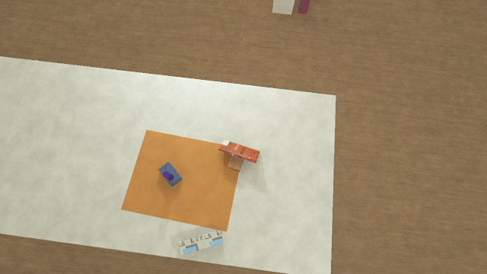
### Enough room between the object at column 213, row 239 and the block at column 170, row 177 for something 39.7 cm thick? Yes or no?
No.

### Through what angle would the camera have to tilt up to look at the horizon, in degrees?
73 degrees.

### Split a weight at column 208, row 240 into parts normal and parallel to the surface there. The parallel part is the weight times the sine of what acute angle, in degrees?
0 degrees.

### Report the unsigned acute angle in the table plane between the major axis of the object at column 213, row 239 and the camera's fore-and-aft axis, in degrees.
74 degrees.

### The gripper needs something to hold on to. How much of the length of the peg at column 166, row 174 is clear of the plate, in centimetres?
5.9 cm.

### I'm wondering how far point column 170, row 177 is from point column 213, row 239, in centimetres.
25.2 cm.

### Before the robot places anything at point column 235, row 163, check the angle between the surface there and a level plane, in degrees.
0 degrees.

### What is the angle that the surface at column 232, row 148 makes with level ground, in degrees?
45 degrees.

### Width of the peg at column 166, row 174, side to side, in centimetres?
2.2 cm.

